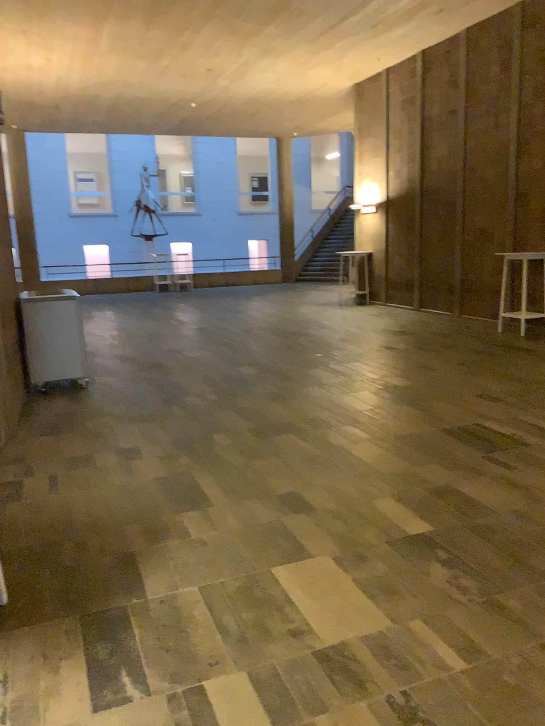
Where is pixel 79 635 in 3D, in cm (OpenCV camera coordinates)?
(-76, 112, 240)

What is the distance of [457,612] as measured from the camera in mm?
2453

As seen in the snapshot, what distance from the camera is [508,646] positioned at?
88.4 inches

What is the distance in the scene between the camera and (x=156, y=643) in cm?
232

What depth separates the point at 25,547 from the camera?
3086 mm

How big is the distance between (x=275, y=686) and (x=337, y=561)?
866 mm

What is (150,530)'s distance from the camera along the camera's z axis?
3.23 meters

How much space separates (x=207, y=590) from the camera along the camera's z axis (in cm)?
267

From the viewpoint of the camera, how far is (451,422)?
4906mm

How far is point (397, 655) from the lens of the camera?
2213 millimetres

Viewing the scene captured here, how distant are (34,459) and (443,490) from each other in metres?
2.80

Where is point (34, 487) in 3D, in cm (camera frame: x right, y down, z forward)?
(-151, 84, 383)

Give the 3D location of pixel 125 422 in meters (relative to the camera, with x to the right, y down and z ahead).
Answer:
(-1.20, 0.55, 4.94)

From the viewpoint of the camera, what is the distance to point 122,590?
269cm

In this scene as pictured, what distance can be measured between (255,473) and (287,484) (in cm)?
27

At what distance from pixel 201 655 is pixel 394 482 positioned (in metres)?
1.87
